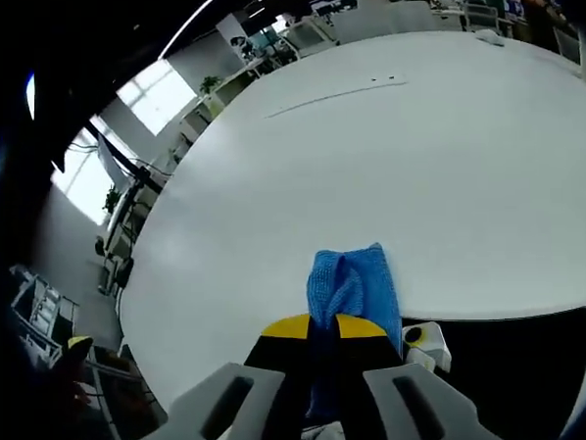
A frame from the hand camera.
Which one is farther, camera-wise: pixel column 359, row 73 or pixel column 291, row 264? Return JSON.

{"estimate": "pixel column 359, row 73"}

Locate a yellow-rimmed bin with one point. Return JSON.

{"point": null}

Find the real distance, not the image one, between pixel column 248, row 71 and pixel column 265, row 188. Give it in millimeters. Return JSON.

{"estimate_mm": 4208}

